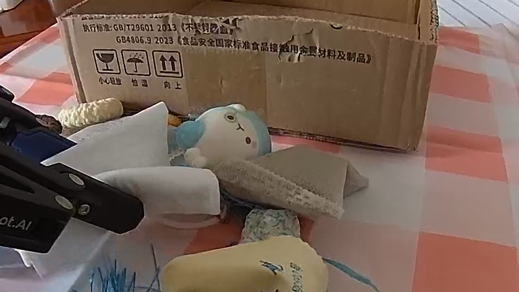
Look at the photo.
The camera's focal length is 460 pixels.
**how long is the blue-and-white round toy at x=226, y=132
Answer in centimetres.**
I'd say 5.0 centimetres.

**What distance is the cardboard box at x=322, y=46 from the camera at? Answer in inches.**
About 9.7 inches from the camera.

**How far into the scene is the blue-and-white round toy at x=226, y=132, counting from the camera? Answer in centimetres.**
About 23.2 centimetres from the camera.

